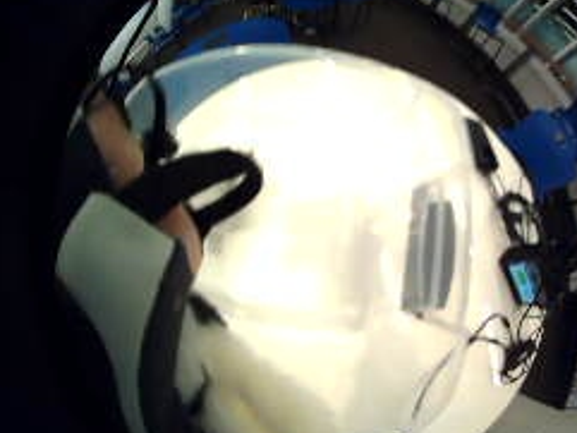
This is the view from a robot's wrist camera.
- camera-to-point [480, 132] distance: 25 cm.
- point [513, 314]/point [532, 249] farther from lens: Point [513, 314].
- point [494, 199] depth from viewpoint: 24 cm.
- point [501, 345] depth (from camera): 16 cm.
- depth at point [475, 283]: 22 cm.
